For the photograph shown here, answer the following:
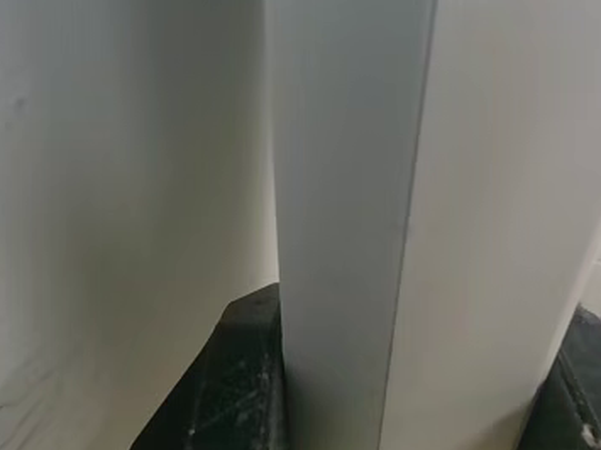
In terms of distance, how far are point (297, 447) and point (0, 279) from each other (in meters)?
0.039

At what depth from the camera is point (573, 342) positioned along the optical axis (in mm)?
70

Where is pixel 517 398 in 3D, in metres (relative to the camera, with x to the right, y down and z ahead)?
(0.022, 0.018, 0.068)

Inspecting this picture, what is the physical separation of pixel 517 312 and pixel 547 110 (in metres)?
0.019

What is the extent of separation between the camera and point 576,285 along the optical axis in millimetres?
61

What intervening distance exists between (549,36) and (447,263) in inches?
0.80

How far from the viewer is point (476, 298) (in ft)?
0.198

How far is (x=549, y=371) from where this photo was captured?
6.7 centimetres

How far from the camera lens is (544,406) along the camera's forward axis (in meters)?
0.068

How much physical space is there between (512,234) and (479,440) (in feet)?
0.089

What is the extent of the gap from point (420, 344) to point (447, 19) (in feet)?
0.097

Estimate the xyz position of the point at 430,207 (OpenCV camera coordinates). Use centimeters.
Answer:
(1.1, -0.2, 5.6)

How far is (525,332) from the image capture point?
63 millimetres

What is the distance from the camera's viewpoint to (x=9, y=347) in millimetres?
82

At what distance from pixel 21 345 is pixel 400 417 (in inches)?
1.85

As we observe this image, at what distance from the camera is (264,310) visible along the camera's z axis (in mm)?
77

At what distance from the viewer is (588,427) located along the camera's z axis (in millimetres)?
60

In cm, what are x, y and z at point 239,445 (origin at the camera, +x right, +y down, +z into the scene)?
(-0.6, 2.0, 6.1)
